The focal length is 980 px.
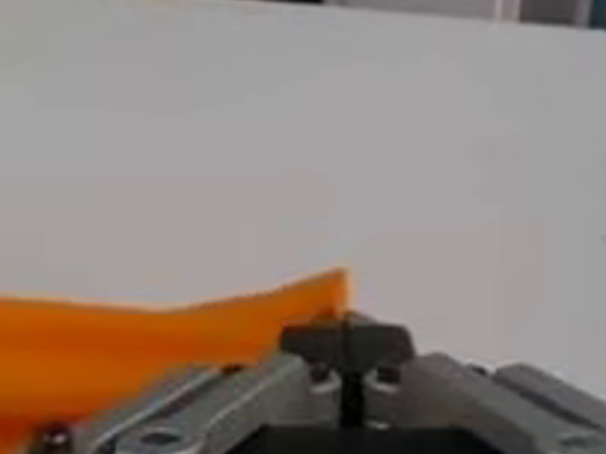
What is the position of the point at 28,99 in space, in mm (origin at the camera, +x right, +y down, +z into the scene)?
(-116, -54, 406)

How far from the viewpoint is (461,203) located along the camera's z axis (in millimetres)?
353

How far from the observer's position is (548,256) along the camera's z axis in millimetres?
333

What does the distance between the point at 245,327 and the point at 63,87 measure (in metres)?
0.166

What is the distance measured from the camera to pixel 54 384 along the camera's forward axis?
0.961 ft

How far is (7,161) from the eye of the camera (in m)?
0.373

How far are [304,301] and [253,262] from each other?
1.12 inches

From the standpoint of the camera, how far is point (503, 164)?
0.370 m

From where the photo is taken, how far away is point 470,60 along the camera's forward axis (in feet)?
1.402

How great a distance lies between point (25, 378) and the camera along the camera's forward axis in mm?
291

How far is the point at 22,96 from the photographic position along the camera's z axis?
408 mm

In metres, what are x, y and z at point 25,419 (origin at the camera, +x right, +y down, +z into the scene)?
(-0.079, 0.054, 0.284)

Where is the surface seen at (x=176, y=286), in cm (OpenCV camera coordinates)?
(-4.1, 1.8, 32.2)

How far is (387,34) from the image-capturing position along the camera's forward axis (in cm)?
44.7

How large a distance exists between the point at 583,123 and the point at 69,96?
21.3 cm
